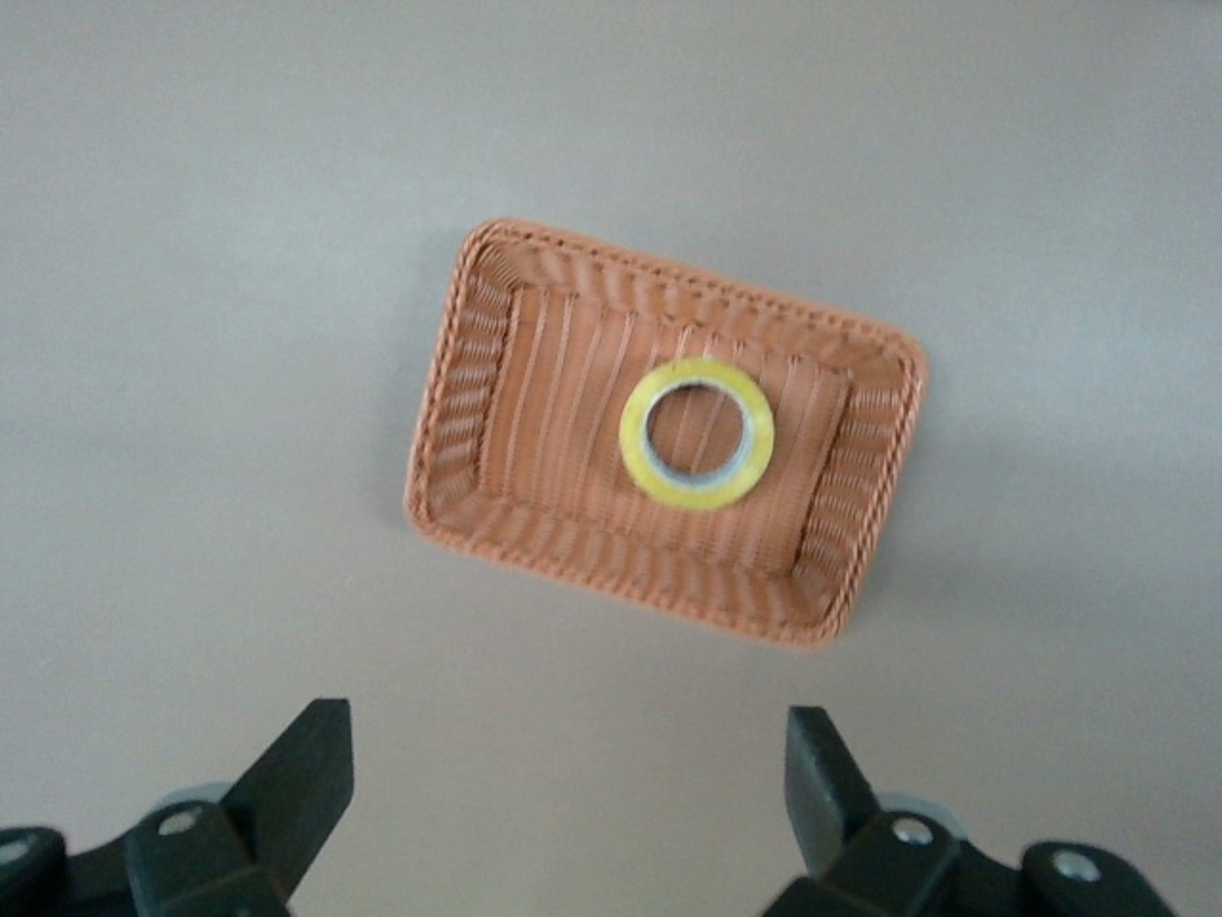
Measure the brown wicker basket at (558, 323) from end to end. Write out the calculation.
Real size ≈ 34.4 cm
Opposite edges: (432, 368), (889, 500)
Size in pixels = √((889 − 432)² + (500 − 368)²) = 476 px
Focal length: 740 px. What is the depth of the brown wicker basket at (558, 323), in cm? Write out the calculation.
Distance from the camera = focal length × real size ÷ size in pixels = 740 × 34.4 ÷ 476 = 53.5 cm
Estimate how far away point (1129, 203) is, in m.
0.551
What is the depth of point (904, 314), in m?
0.572
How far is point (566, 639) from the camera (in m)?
0.627
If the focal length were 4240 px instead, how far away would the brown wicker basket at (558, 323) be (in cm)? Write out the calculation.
Distance from the camera = focal length × real size ÷ size in pixels = 4240 × 34.4 ÷ 476 = 306.4 cm
